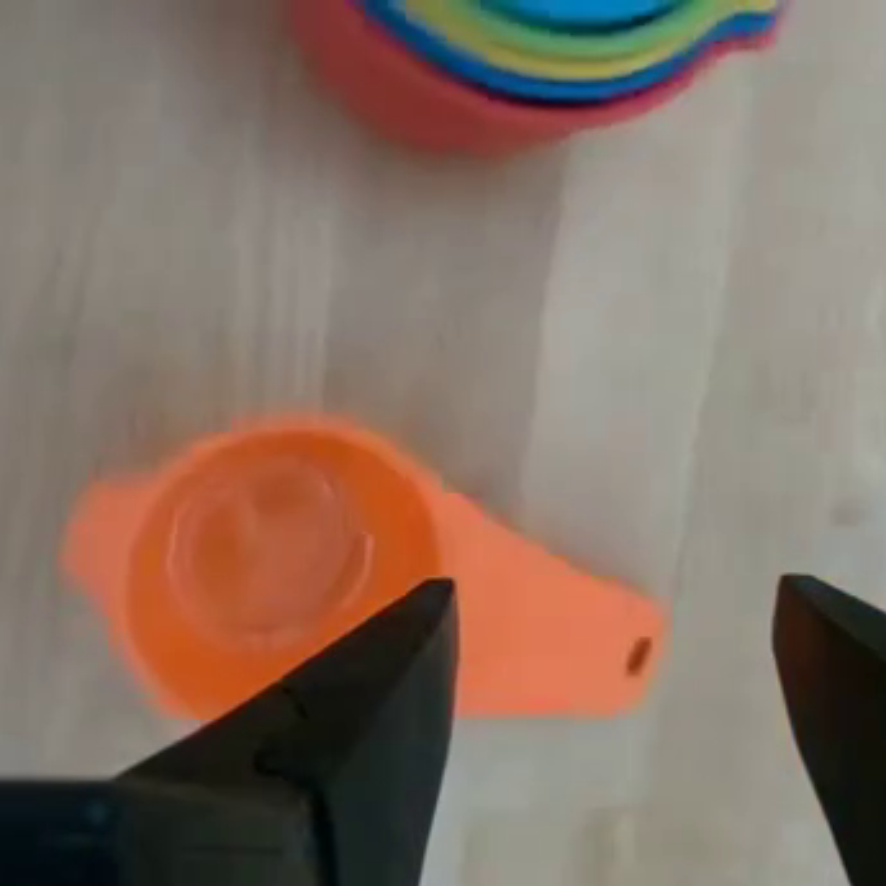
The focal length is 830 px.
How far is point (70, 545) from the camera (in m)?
0.160
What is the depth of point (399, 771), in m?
0.076
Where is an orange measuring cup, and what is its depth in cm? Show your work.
Pixel: (247, 550)
Edges: (65, 568), (571, 565)
Apparent span = √((571 − 65)² + (568 − 565)²) = 506 px
True span ≈ 10.7 cm
Depth = focal length × true span ÷ apparent span = 830 × 10.7 ÷ 506 = 17.6 cm
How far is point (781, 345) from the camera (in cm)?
21.5
